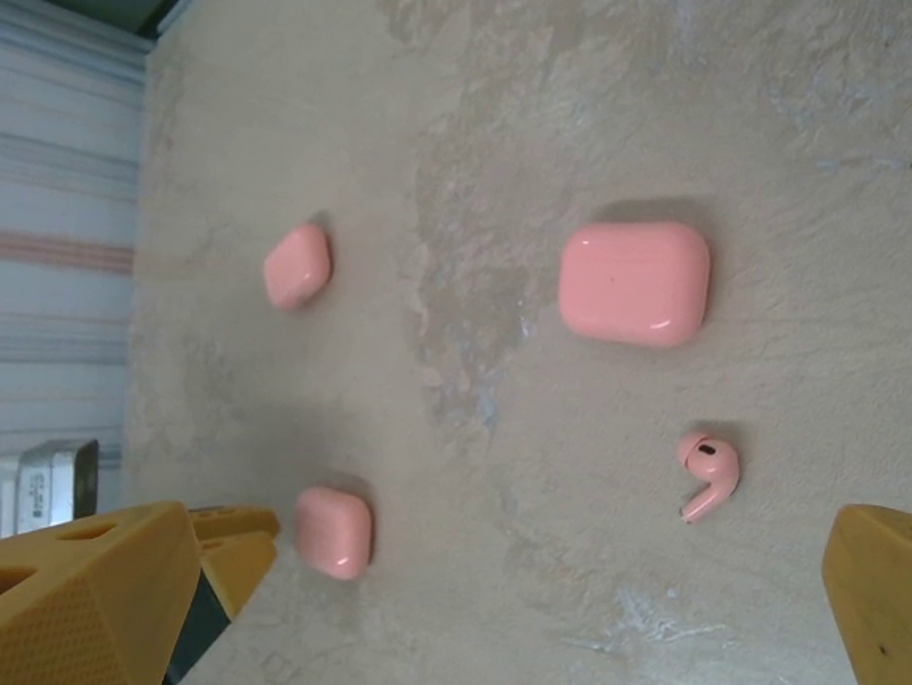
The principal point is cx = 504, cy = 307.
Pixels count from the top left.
Quick one: the earbud relative to the gripper fingertips, in centimetres, axes x right, y down, z forward?

[6.6, 1.6, 11.1]

